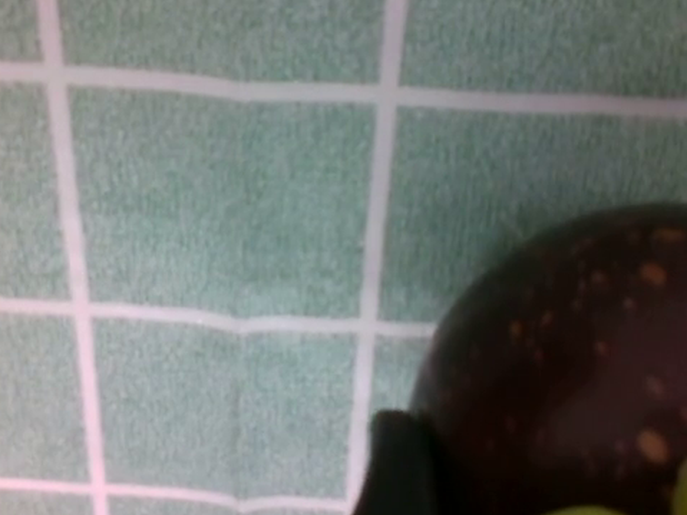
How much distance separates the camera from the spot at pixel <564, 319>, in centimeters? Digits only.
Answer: 10.1
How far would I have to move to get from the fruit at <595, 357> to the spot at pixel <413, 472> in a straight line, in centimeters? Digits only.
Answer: 2.4
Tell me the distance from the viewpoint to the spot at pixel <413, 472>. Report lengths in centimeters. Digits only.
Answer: 9.7
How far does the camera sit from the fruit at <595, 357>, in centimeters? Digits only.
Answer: 9.7
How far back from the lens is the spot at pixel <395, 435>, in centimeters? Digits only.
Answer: 10.7
